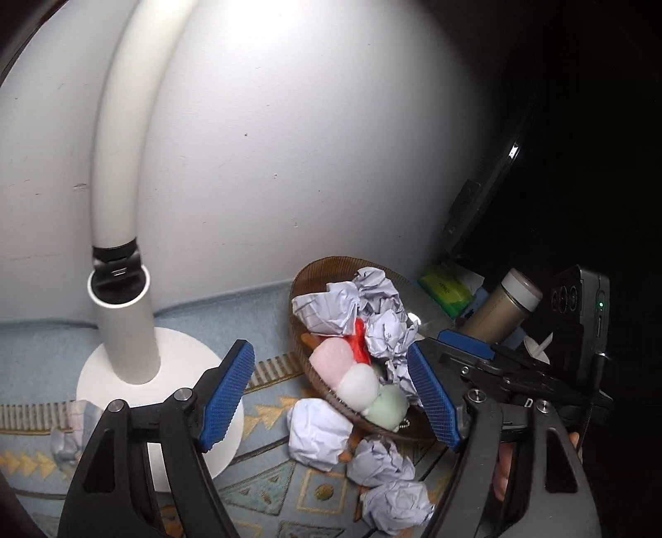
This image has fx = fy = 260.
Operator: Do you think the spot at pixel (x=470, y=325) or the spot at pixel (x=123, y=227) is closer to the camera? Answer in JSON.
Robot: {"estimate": "spot at pixel (x=123, y=227)"}
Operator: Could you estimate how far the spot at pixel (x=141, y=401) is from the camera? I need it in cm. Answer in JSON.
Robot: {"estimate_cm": 14.7}
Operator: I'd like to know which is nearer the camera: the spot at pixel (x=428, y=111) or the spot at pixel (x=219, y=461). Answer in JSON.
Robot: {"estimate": "spot at pixel (x=219, y=461)"}
